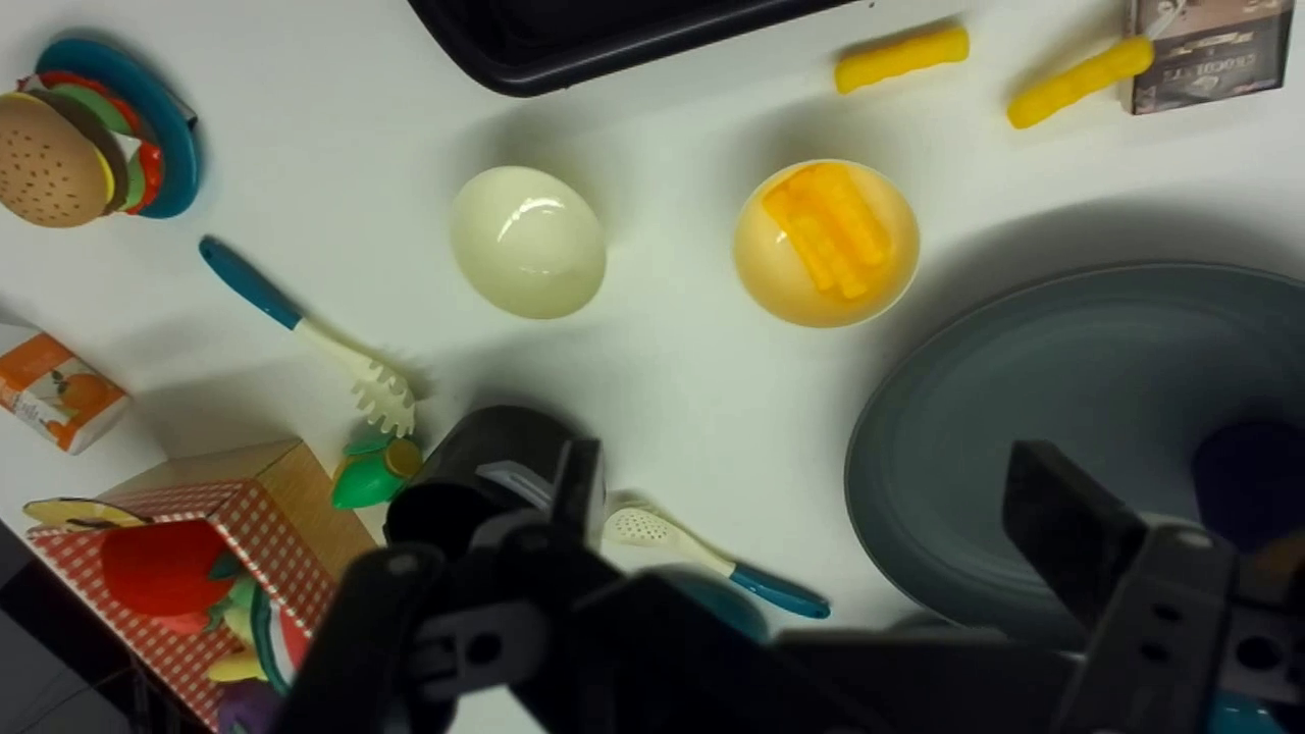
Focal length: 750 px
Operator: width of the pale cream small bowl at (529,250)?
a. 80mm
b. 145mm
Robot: a
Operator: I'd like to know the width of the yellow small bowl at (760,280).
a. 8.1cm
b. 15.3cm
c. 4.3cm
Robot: a
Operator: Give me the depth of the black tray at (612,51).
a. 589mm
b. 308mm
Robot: b
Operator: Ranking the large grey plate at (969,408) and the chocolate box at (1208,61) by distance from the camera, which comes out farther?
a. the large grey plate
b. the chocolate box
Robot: a
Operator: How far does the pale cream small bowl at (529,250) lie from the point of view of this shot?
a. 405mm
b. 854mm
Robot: a
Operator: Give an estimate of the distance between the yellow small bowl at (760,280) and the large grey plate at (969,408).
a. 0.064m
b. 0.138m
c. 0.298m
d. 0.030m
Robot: b
